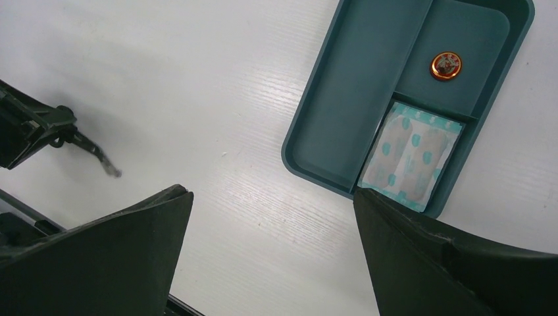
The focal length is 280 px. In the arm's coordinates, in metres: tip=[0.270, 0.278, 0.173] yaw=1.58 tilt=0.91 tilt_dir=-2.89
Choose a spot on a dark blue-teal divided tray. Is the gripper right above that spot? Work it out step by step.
Dark blue-teal divided tray: at (388, 35)
Spot straight below the gripper: (316, 175)
Error right in the image ≈ 0.068 m
Error up in the image ≈ 0.138 m
Image right, in the arm's axes = (cos(yaw), sin(yaw)) = (cos(1.58), sin(1.58)) = (-0.009, 1.000)
Image up, in the arm's axes = (-sin(yaw), cos(yaw)) = (-1.000, -0.009)
Move = error right · image right + error up · image up = 0.068 · (-0.009, 1.000) + 0.138 · (-1.000, -0.009) = (-0.139, 0.067) m
New position = tip + move = (0.270, 0.278) + (-0.139, 0.067) = (0.131, 0.345) m
Distance to move = √((-0.139)² + 0.067²) = 0.154 m
Lined up (within 0.02 m)? 0.154 ≥ 0.02, so no
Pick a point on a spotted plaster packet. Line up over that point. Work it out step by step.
Spotted plaster packet: at (413, 146)
Spot straight below the gripper: (316, 175)
Error right in the image ≈ 0.090 m
Error up in the image ≈ 0.028 m
Image right, in the arm's axes = (cos(yaw), sin(yaw)) = (cos(1.58), sin(1.58)) = (-0.009, 1.000)
Image up, in the arm's axes = (-sin(yaw), cos(yaw)) = (-1.000, -0.009)
Move = error right · image right + error up · image up = 0.090 · (-0.009, 1.000) + 0.028 · (-1.000, -0.009) = (-0.029, 0.090) m
New position = tip + move = (0.270, 0.278) + (-0.029, 0.090) = (0.241, 0.368) m
Distance to move = √((-0.029)² + 0.090²) = 0.095 m
Lined up to begin with (within 0.02 m)? 0.095 ≥ 0.02, so no
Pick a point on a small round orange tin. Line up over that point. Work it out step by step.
Small round orange tin: at (444, 67)
Spot straight below the gripper: (316, 175)
Error right in the image ≈ 0.117 m
Error up in the image ≈ 0.101 m
Image right, in the arm's axes = (cos(yaw), sin(yaw)) = (cos(1.58), sin(1.58)) = (-0.009, 1.000)
Image up, in the arm's axes = (-sin(yaw), cos(yaw)) = (-1.000, -0.009)
Move = error right · image right + error up · image up = 0.117 · (-0.009, 1.000) + 0.101 · (-1.000, -0.009) = (-0.102, 0.116) m
New position = tip + move = (0.270, 0.278) + (-0.102, 0.116) = (0.168, 0.394) m
Distance to move = √((-0.102)² + 0.116²) = 0.154 m
Lined up to begin with (within 0.02 m)? 0.154 ≥ 0.02, so no
